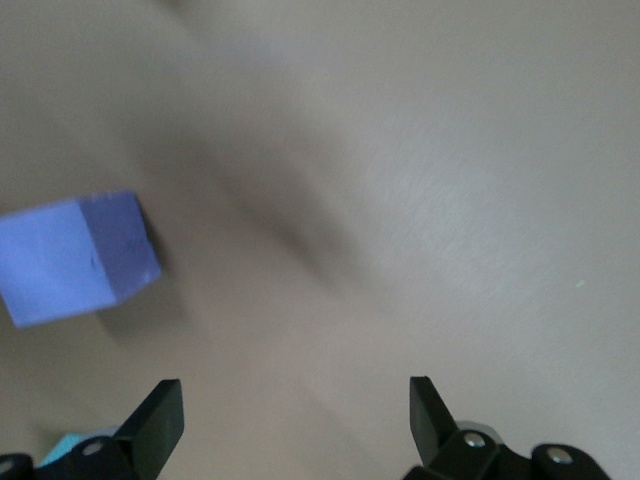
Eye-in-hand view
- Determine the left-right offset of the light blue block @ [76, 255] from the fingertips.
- Left by 11.6 centimeters
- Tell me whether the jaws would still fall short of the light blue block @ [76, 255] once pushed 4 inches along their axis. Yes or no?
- No
